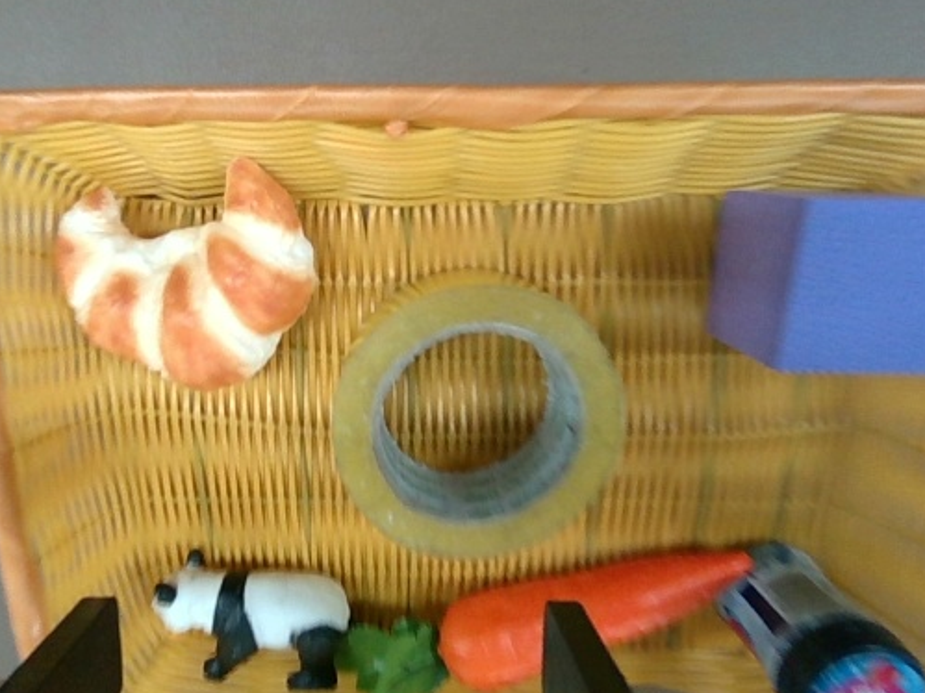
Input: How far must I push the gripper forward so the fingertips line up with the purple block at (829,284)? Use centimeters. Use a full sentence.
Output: Along where the gripper points, the separation between its tips and the purple block at (829,284) is 8.8 centimeters.
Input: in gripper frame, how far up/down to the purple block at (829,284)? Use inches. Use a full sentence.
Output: In the tool frame, the vertical correction needed to align with the purple block at (829,284) is 3.3 inches up.
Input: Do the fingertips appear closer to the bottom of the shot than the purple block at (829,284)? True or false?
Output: True.
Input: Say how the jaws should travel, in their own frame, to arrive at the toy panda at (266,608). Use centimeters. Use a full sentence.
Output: The hand-frame displacement from the fingertips to the toy panda at (266,608) is 3.9 centimeters to the left, 5.7 centimeters down and 14.9 centimeters forward.
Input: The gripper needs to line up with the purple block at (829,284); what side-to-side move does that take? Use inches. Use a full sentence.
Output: The sideways correction needed to align the end effector with the purple block at (829,284) is 6.5 inches to the right.
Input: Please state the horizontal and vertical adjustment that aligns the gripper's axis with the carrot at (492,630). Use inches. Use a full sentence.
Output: The alignment correction needed for the carrot at (492,630) in the tool frame is 2.4 inches to the right and 2.6 inches down.
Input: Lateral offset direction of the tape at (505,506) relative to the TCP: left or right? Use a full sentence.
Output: To grasp the tape at (505,506), the jaws have to slide right.
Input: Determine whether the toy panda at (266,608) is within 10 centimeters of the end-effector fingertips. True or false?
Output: False
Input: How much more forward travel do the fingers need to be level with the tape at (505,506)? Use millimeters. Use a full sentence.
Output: In the pointing direction, the distance still to close between the jaws and the tape at (505,506) is 130 millimeters.
